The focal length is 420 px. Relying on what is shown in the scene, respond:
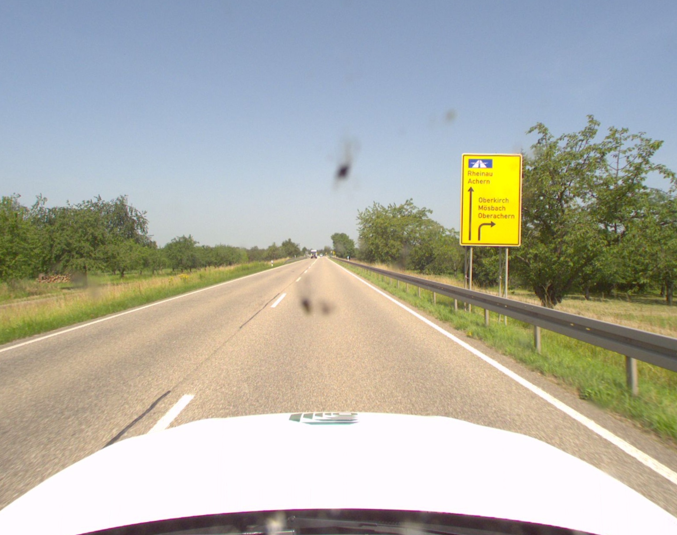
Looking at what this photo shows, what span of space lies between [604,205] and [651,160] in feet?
7.33

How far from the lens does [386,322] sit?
9656mm

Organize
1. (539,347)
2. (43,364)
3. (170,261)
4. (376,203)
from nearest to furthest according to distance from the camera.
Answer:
(43,364) → (539,347) → (376,203) → (170,261)

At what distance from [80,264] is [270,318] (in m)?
32.5

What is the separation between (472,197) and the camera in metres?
12.3

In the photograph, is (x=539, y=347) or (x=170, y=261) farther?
(x=170, y=261)

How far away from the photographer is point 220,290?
59.5ft

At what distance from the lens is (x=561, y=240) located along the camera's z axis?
1270cm

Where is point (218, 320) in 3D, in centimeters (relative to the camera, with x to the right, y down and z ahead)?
(-292, 125, 1009)

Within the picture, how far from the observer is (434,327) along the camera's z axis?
8975 mm

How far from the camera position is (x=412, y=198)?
42949mm

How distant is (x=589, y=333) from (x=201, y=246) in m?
78.7

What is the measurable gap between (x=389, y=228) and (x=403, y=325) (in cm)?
3073

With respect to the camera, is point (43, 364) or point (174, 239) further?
point (174, 239)

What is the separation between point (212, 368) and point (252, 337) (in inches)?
85.0

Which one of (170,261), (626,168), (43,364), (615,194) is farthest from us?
(170,261)

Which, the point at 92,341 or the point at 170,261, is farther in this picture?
the point at 170,261

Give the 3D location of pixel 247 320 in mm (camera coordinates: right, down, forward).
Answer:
(-2189, 1239, 9933)

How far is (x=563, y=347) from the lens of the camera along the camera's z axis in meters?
8.11

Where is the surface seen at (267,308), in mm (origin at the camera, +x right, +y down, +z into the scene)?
(-2089, 1164, 12085)

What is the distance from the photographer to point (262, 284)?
21855mm

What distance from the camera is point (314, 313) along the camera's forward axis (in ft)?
36.2

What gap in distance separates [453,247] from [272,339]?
33.0 meters
